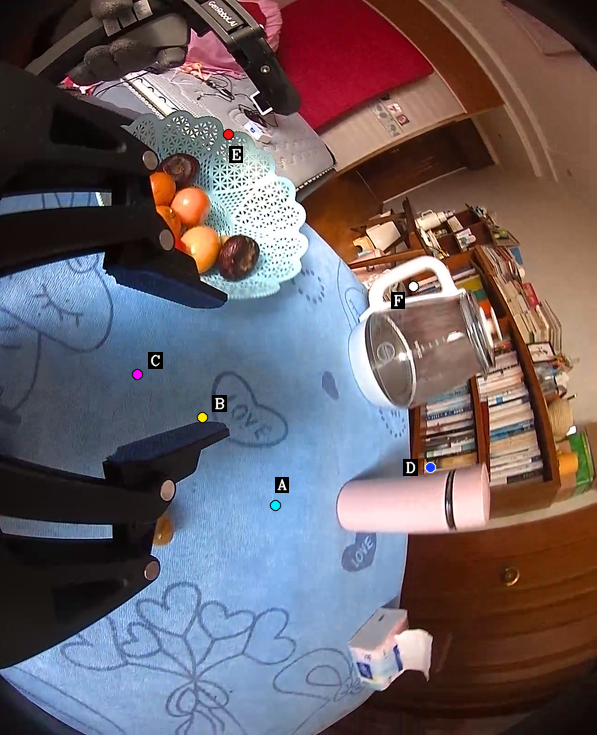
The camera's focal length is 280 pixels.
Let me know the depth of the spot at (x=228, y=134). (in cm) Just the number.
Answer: 22.4
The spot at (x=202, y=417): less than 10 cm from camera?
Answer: nope
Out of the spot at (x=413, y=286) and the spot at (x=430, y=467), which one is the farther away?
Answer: spot at (x=413, y=286)
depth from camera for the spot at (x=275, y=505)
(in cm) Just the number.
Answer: 22.6
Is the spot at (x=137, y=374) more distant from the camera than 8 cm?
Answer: yep
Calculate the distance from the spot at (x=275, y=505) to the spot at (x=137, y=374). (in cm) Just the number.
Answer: 15.7
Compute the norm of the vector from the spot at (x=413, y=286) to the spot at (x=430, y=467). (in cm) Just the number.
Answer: 128.0
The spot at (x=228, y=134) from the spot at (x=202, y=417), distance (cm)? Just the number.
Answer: 29.0
